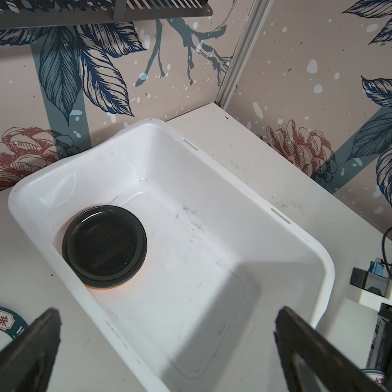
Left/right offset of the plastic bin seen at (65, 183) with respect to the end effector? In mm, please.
163 millimeters left, roughly.
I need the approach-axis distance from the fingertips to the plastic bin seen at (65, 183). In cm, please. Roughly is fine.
27 centimeters from the fingertips.
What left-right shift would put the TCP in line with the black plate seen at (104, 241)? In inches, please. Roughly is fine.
Something like 5 inches left.
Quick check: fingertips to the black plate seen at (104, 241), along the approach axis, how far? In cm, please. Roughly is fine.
That'd be 28 centimeters.
